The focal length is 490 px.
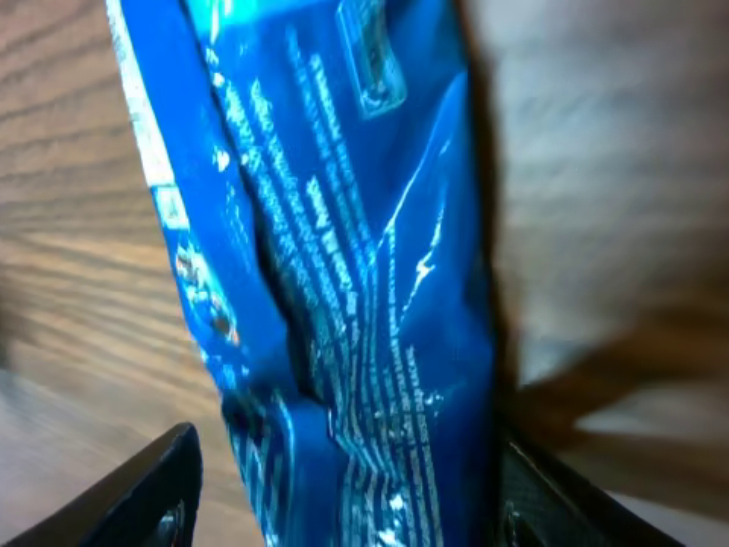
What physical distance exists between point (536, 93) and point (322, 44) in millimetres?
32

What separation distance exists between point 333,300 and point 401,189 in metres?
0.020

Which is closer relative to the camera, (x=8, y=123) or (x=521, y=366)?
(x=521, y=366)

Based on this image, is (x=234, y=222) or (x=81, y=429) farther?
(x=81, y=429)

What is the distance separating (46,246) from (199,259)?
108mm

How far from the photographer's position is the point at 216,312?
0.262 ft

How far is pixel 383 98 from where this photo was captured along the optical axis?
66 millimetres

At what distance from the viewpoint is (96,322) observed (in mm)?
156

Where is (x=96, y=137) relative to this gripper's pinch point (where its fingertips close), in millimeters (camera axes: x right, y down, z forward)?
(-64, -69, 28)

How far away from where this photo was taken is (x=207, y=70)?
0.068m

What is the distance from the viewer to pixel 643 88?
0.219ft

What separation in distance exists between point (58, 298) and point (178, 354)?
5.7 cm

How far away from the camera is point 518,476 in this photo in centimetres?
8.0

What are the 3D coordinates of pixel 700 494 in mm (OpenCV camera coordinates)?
(55, 36, 83)

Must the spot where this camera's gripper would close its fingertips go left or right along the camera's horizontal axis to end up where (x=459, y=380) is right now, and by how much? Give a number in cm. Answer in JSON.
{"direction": "right", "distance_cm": 1.9}

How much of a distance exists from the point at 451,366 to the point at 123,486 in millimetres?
50

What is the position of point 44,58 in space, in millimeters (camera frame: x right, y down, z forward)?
(-82, -55, 122)

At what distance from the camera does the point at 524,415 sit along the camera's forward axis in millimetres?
93

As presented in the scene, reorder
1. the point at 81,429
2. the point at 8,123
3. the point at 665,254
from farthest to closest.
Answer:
the point at 81,429, the point at 8,123, the point at 665,254

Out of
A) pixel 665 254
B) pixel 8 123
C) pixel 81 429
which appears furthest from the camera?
pixel 81 429

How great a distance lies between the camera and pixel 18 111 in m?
0.135

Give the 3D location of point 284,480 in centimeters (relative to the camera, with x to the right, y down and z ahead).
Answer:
(-1.4, 3.6, 8.4)

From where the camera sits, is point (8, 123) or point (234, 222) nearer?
point (234, 222)

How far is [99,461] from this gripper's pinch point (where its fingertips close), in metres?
0.149

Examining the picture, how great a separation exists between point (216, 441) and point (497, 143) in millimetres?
118

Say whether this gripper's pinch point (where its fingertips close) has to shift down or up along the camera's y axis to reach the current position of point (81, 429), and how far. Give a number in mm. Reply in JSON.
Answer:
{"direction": "down", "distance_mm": 28}

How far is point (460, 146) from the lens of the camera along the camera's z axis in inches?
2.72
